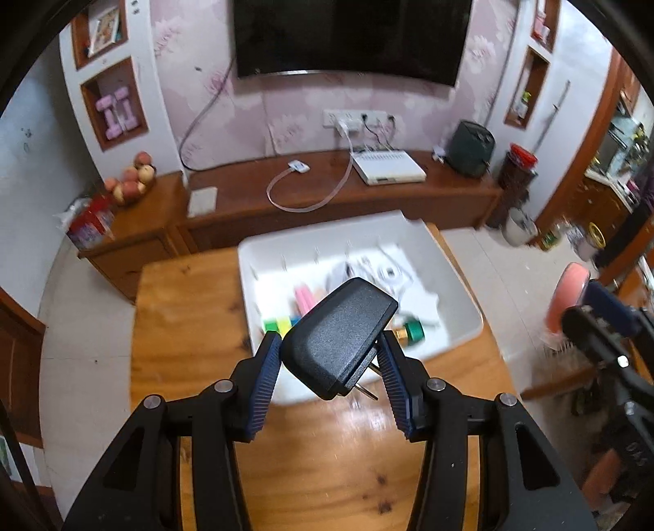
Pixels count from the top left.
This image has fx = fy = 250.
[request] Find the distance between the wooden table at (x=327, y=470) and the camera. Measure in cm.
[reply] 26.0 cm.
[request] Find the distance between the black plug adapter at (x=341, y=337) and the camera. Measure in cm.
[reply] 10.6 cm.
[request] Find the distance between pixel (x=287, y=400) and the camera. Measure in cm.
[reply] 24.7 cm.
